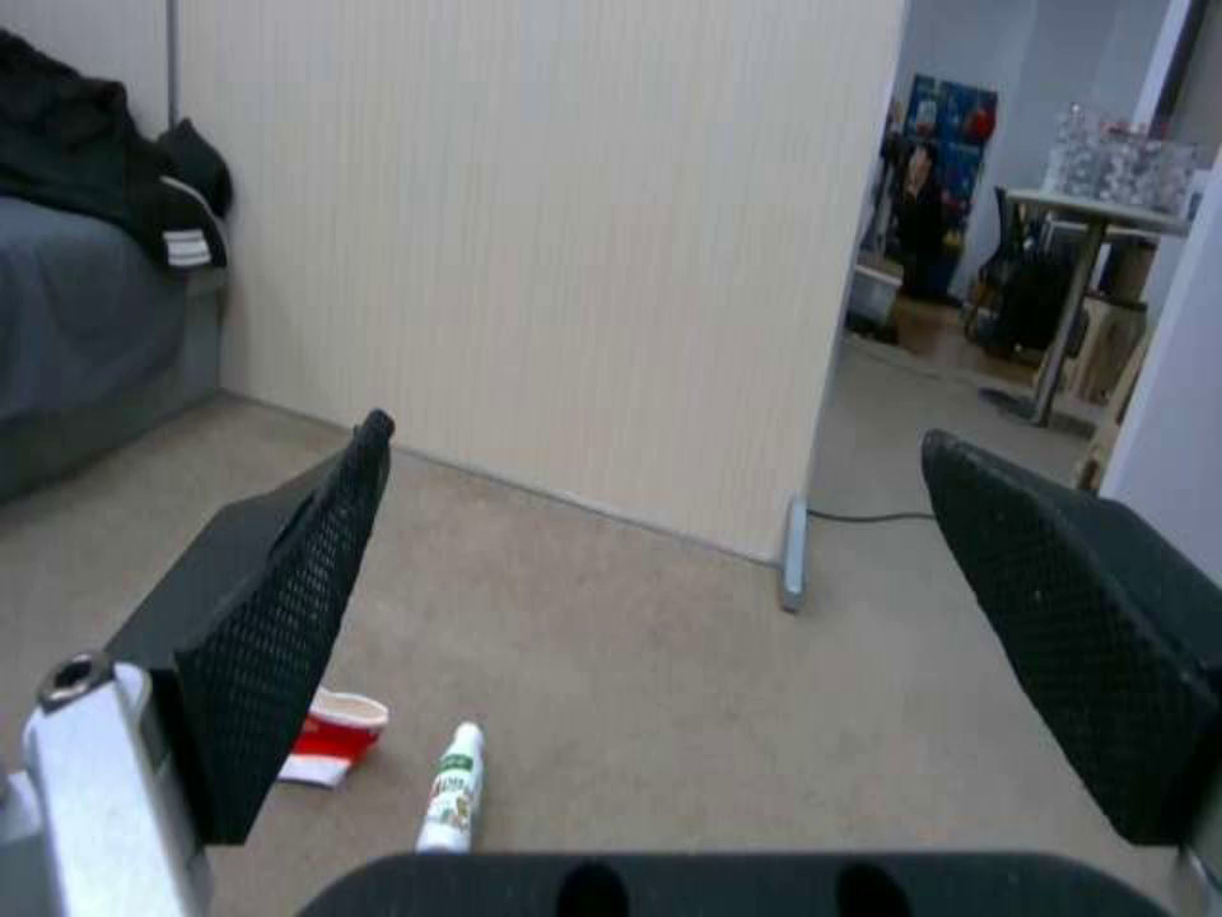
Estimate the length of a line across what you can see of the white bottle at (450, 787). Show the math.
True size ≈ 4.6 cm
Endpoints: (432, 784), (480, 794)
Size in the image = sqrt((480 - 432)^2 + (794 - 784)^2) = 49 px
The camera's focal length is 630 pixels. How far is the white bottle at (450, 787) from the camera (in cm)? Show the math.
Distance from the camera = focal length * true size / size in the image = 630 * 4.6 / 49 = 59.1 cm
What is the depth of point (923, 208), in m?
5.67
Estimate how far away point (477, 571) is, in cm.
99.0
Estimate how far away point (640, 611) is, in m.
0.99
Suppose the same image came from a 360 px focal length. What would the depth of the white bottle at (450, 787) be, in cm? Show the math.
Distance from the camera = focal length * true size / size in the image = 360 * 4.6 / 49 = 33.8 cm
